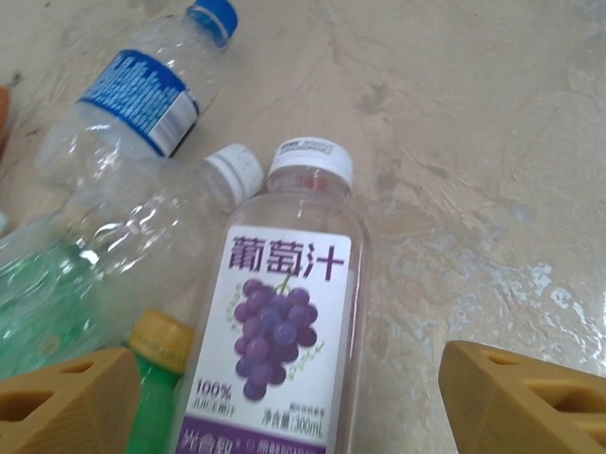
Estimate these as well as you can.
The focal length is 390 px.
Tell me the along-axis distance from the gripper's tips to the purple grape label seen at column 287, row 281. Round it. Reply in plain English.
About 2 inches.
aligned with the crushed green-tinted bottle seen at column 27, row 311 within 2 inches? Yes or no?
no
